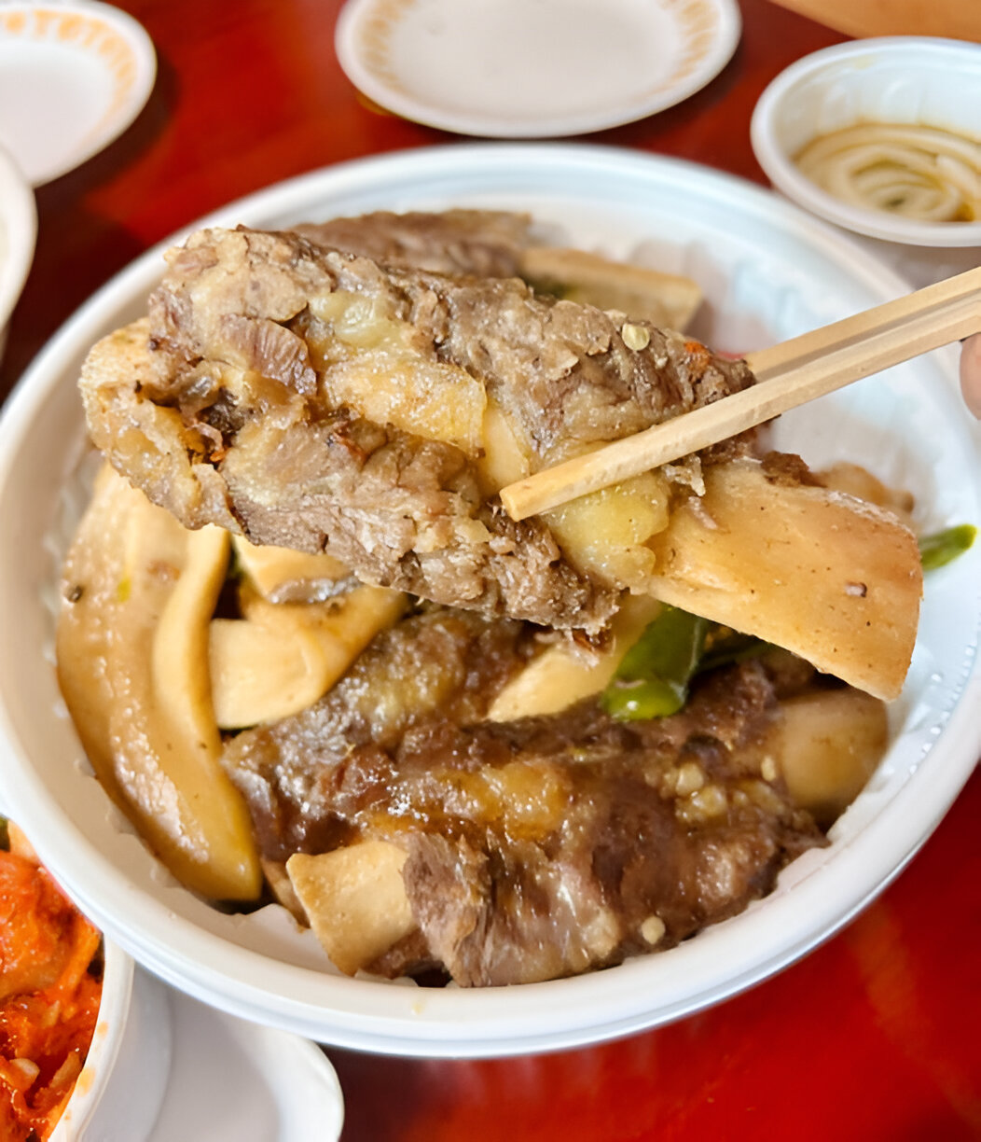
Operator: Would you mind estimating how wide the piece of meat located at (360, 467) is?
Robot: 4.1 cm.
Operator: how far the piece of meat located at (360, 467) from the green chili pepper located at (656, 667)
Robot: 6.6 cm.
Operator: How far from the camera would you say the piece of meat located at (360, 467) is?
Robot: 15.6 cm.
